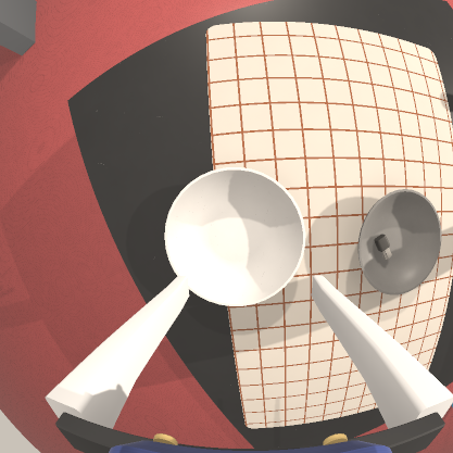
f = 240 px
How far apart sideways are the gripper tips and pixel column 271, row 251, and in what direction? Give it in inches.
right 1.0
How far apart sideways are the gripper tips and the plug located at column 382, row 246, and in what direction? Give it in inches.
right 6.9
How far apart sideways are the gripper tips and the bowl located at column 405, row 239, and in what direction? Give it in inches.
right 8.8
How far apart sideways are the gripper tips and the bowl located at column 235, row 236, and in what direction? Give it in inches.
left 0.7
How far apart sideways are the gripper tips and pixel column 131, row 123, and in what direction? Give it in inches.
left 6.3
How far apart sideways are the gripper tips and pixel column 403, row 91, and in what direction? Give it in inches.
right 9.0
